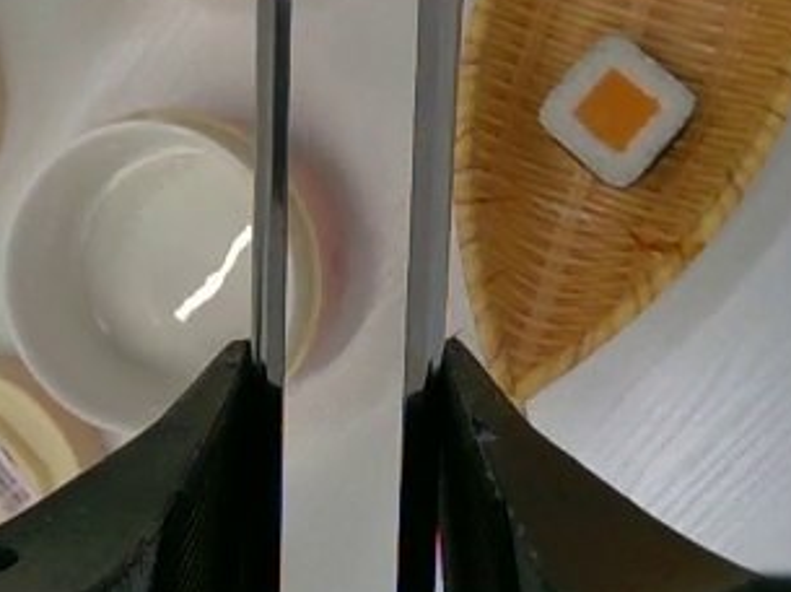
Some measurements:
If this image were displayed mirrored, would the white sushi-like roll show up on the left or right half?

Left.

If the arm reached for the image centre instead of the white sushi-like roll, which way would it be off from the white sushi-like roll, left or right?

Left.

